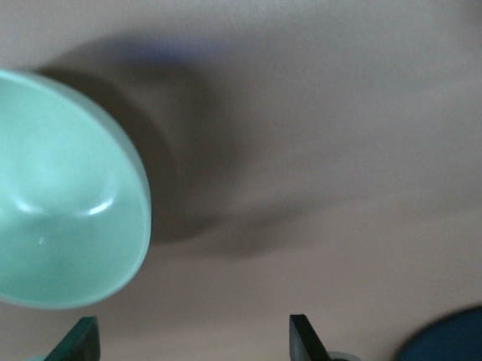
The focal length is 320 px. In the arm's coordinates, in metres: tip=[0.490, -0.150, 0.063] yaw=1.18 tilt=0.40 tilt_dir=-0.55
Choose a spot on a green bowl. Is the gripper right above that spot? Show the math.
Green bowl: pixel (40, 193)
Going straight down, the gripper lands at: (206, 236)
Offset right in the image ≈ -0.107 m
Offset up in the image ≈ 0.036 m
Image right, in the arm's axes = (cos(yaw), sin(yaw)) = (cos(1.18), sin(1.18)) = (0.381, 0.925)
Image up, in the arm's axes = (-sin(yaw), cos(yaw)) = (-0.925, 0.381)
Move = offset right × image right + offset up × image up = -0.107 × (0.381, 0.925) + 0.036 × (-0.925, 0.381) = (-0.074, -0.085) m
New position = tip + move = (0.490, -0.150) + (-0.074, -0.085) = (0.416, -0.235) m
Length of the move = √((-0.074)² + (-0.085)²) = 0.113 m
Lined up (within 0.02 m)? 0.113 ≥ 0.02, so no
